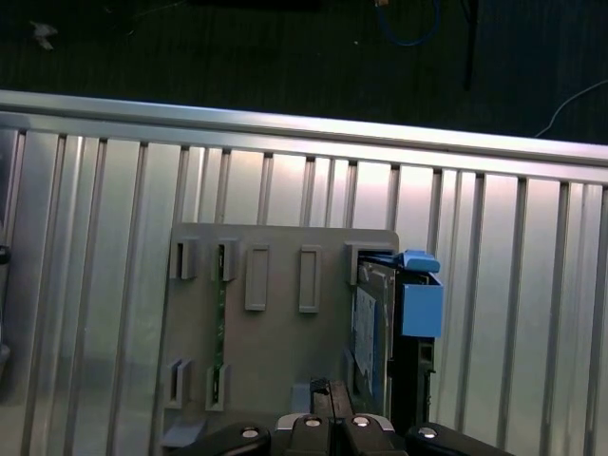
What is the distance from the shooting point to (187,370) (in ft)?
1.080

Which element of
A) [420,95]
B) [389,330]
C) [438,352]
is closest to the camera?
[389,330]

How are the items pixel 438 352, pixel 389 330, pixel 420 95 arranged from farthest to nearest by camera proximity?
pixel 420 95
pixel 438 352
pixel 389 330

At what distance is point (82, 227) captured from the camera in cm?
34.5

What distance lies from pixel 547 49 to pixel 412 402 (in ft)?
4.399

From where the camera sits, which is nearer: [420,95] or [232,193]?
[232,193]

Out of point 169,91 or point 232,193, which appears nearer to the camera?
point 232,193

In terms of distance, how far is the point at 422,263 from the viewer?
0.661ft

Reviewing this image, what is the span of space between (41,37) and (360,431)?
148.8cm

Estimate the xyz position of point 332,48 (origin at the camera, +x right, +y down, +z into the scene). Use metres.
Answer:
(0.086, -0.558, 1.134)

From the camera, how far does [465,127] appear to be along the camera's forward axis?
1.126m

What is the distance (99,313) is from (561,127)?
1306 mm

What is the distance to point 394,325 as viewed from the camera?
195 mm

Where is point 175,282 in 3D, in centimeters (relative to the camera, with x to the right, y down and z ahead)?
(-11.7, 4.5, 33.9)

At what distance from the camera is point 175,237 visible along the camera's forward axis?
0.327m

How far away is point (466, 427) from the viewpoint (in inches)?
13.39

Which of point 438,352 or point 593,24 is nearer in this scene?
point 438,352

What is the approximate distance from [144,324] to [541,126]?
1.235 meters

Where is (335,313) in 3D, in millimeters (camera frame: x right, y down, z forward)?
(28, 71, 334)

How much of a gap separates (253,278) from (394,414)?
0.175 metres

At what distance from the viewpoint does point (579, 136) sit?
112.5 cm

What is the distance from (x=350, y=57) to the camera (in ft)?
3.718

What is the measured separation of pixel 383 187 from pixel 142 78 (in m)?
1.064
